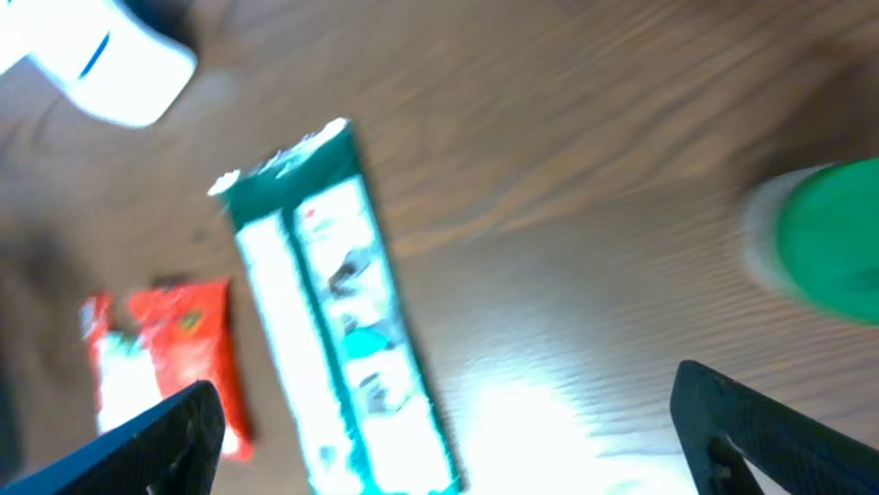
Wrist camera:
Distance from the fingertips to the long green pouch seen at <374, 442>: 29 centimeters.
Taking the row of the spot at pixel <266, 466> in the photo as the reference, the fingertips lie above it.
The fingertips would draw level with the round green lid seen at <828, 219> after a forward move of 9 centimeters.
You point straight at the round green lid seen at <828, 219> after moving 15 centimeters right and 1 centimeter up.
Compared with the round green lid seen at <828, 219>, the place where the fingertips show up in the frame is lower.
